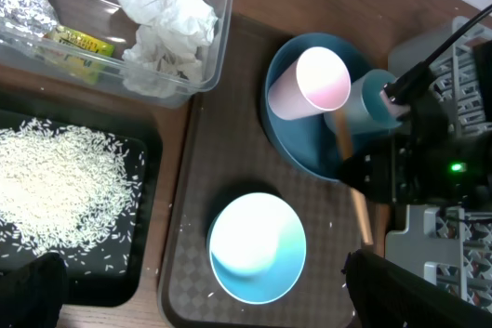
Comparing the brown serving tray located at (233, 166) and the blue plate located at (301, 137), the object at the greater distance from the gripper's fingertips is the blue plate.
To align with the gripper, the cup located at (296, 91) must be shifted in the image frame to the left.
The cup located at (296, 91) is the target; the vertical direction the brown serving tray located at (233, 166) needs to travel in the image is up.
